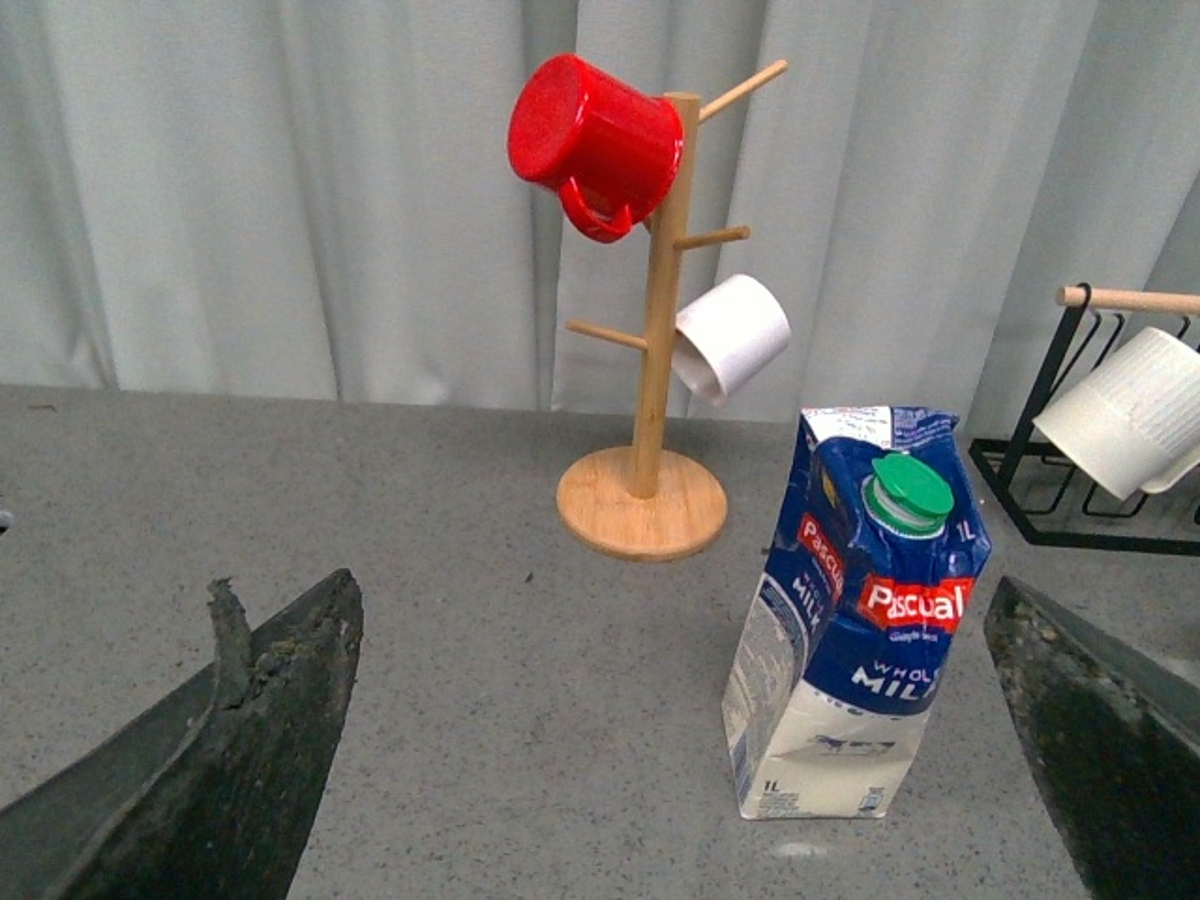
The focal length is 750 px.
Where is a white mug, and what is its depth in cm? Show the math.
Location: (1127, 422)
Edge pixels: (1098, 365), (1184, 473)
Apparent span = √((1184 - 1098)² + (473 - 365)²) = 138 px
Real span ≈ 10.0 cm
Distance = focal length × real span / apparent span = 750 × 10.0 / 138 = 54.3 cm
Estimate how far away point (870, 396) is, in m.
0.69
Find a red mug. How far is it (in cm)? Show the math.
Location: (597, 141)
Edge pixels: (513, 113), (668, 187)
Apparent span = √((668 - 513)² + (187 - 113)²) = 172 px
Real span ≈ 9.3 cm
Distance = focal length × real span / apparent span = 750 × 9.3 / 172 = 40.6 cm
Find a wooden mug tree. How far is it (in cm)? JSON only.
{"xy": [640, 501], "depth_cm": 57.1}
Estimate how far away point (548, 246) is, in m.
0.62
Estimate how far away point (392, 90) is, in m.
0.55
